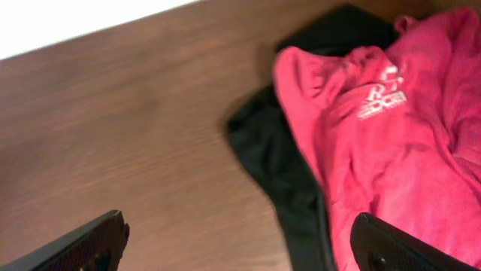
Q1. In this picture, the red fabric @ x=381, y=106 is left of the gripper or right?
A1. Right for the red fabric @ x=381, y=106.

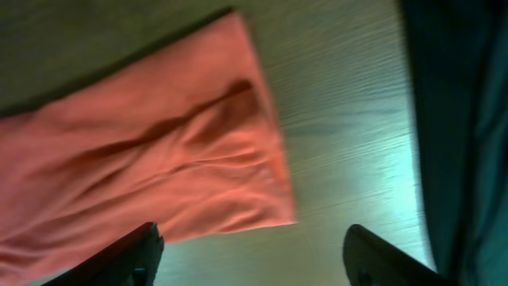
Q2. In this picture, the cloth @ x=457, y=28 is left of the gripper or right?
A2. Right for the cloth @ x=457, y=28.

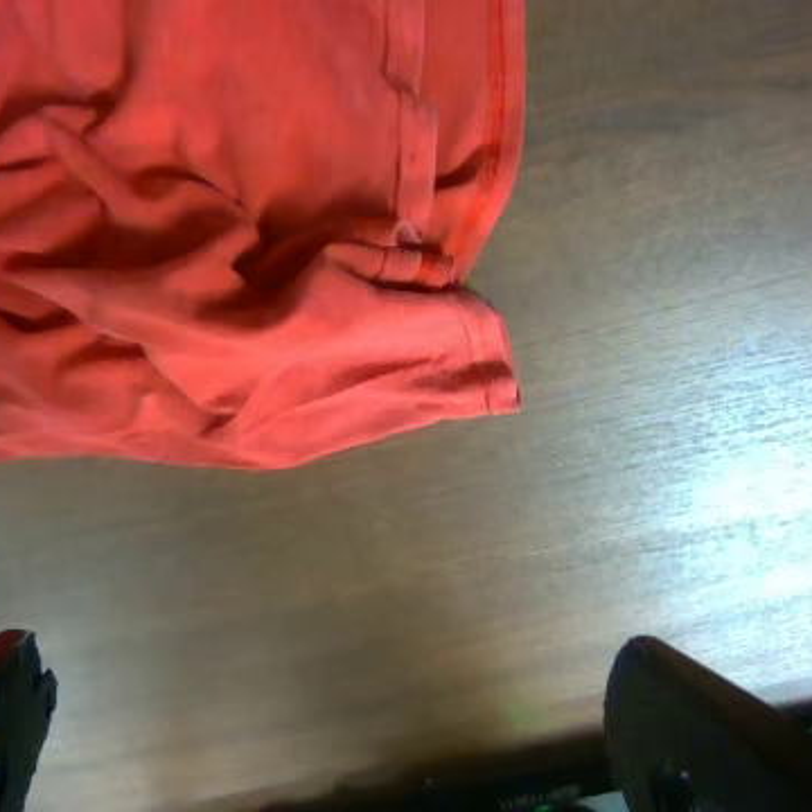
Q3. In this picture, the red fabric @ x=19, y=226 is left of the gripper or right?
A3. Left for the red fabric @ x=19, y=226.

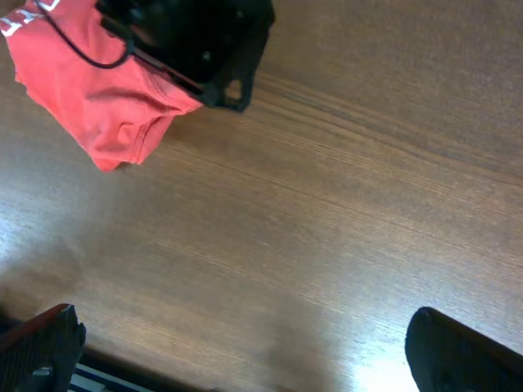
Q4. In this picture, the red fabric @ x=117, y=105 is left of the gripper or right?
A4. Left for the red fabric @ x=117, y=105.

